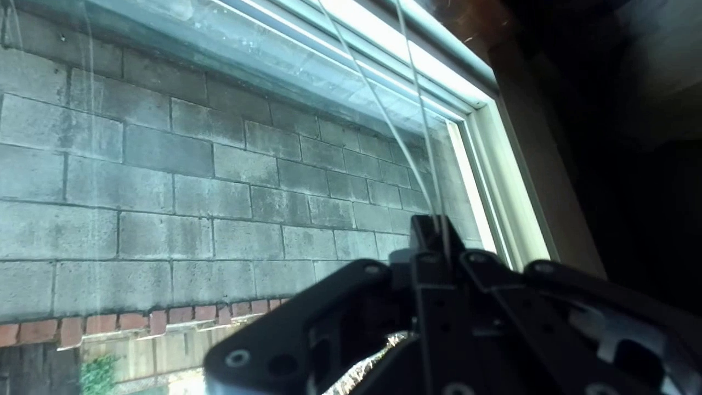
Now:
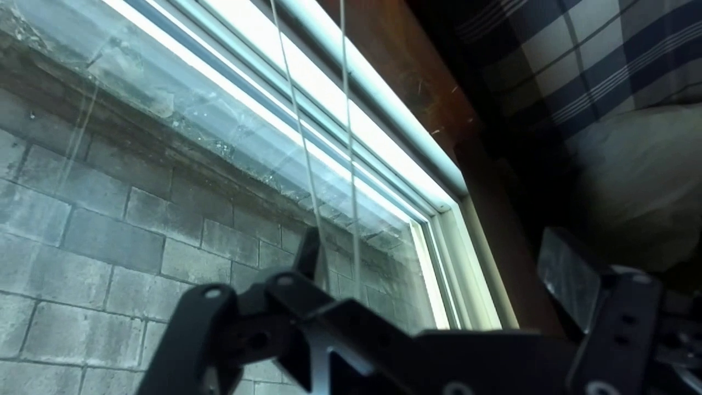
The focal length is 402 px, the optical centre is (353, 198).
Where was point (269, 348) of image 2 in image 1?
on the gripper
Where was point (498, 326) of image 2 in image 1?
[532, 217]
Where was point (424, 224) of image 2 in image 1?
[460, 122]
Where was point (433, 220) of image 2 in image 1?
[469, 118]
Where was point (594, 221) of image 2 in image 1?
[643, 94]
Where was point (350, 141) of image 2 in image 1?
[381, 56]
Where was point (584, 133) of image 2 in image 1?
[638, 1]
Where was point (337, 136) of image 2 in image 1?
[369, 53]
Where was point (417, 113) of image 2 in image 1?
[448, 25]
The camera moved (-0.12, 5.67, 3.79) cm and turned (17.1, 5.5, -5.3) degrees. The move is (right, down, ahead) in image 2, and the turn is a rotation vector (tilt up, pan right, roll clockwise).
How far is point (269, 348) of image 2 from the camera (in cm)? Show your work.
In image 1: it moves with the camera, so can't triangulate
Depth ~ 11.6 cm
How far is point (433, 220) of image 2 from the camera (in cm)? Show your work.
In image 1: (469, 118)
Lens distortion: small
With the camera's turn undone = (469, 118) rotated by (-17.1, -5.5, 5.3) degrees = (428, 248)
Parallax in y = 248 - 220 = 28 px
Pixels from centre = 248 - 198 = 50 px
Depth = (focal length * move down - pixels from centre * move ahead) / parallax = (402 * 5.67 - 50 * 3.79) / 28 = (2279.34 - 189.5) / 28 = 2089.84 / 28 = 74.6 cm
